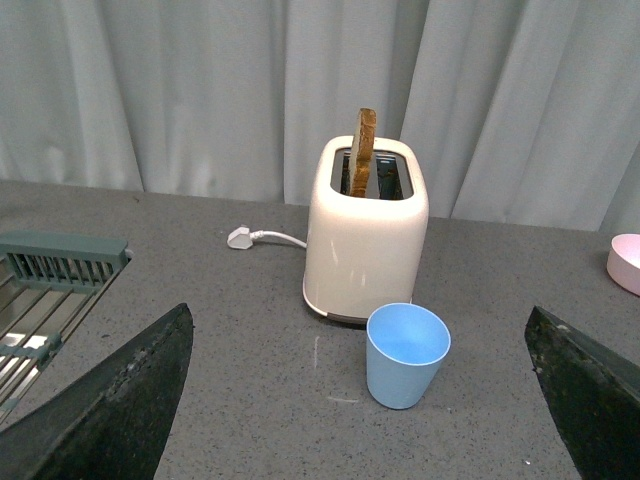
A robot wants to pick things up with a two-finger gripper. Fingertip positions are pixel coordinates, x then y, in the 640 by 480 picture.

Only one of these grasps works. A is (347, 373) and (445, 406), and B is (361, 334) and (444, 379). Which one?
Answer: B

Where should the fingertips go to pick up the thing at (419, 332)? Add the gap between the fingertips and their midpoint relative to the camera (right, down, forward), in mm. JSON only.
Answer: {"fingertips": [[359, 338], [449, 365]], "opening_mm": 90, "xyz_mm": [83, 104, 394]}

